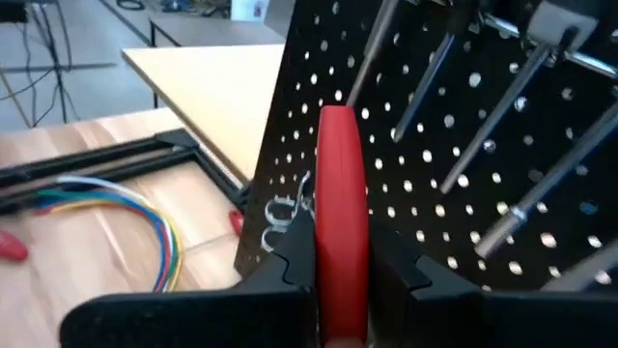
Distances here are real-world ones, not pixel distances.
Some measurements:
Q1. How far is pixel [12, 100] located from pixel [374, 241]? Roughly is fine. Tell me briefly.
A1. They're about 228 cm apart.

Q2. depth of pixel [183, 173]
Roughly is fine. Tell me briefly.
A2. Close to 56 cm.

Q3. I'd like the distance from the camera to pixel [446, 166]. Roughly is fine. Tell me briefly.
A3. Somewhere near 19 cm.

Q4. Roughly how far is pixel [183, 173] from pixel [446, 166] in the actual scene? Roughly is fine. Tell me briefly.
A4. That's roughly 49 cm.

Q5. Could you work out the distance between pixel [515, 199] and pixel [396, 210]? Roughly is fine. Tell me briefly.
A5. Roughly 7 cm in a straight line.

